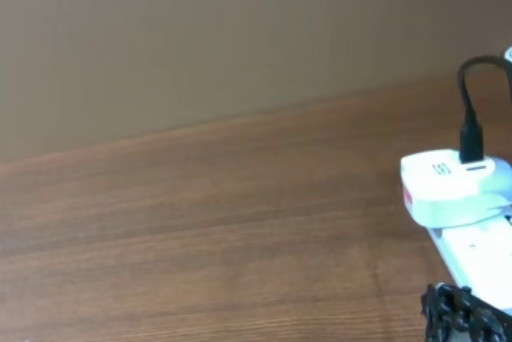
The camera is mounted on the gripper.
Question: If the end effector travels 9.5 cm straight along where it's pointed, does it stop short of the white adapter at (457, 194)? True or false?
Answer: True

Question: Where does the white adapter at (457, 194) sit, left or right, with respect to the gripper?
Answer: Right

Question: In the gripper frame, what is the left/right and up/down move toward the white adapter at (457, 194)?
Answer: 16.8 cm right / 9.5 cm down

